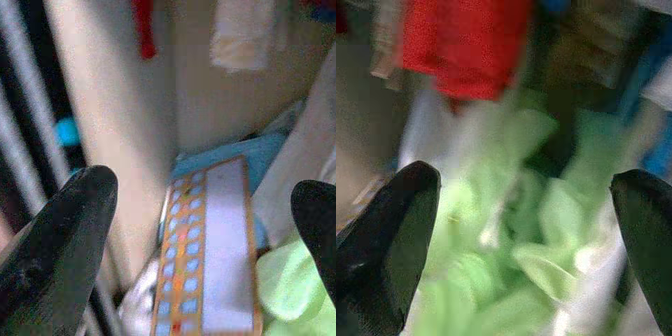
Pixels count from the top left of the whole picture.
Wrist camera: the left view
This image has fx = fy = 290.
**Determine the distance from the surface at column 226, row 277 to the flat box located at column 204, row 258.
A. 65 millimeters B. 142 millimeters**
A

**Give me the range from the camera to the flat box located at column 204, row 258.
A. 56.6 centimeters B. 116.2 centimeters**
A

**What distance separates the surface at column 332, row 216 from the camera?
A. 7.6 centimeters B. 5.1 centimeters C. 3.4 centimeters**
A

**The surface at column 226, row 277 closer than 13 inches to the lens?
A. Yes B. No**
B

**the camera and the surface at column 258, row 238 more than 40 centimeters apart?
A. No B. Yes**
B

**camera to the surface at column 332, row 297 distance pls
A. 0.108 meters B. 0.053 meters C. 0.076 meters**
C

